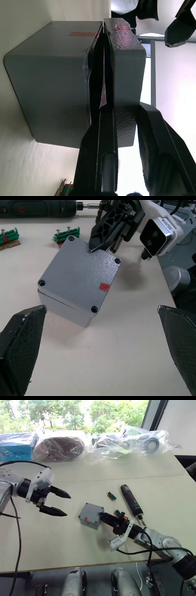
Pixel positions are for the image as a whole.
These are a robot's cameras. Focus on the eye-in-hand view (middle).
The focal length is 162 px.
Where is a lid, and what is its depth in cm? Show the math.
Location: (78, 269)
Edges: (52, 261), (108, 289)
Span in pixels = sqrt((108 - 52)^2 + (289 - 261)^2) = 63 px
Real span: about 6.8 cm
Distance from the camera = focal length * real span / span in pixels = 162 * 6.8 / 63 = 17.5 cm
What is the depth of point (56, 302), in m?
0.175
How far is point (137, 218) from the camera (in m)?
0.202
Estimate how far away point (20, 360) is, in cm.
6.6
